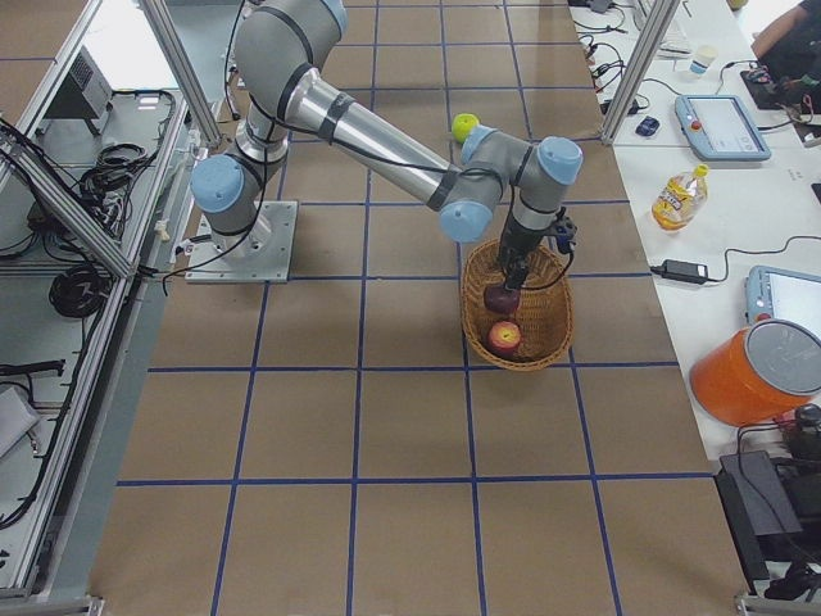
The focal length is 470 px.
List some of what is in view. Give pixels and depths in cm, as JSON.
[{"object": "aluminium frame post", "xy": [647, 57], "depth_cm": 117.2}, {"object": "white paper cup", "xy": [706, 55], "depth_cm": 163.8}, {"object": "dark blue pouch", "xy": [649, 126], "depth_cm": 151.9}, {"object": "black box near corner", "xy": [771, 507], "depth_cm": 90.3}, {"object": "orange juice bottle", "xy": [684, 194], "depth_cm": 125.9}, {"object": "orange bucket with lid", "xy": [762, 374], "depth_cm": 91.7}]
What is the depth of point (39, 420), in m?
1.640
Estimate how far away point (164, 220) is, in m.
2.271
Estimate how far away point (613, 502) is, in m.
0.919
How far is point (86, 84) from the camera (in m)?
2.184
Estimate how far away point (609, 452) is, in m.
0.966
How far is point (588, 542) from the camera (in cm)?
88.7
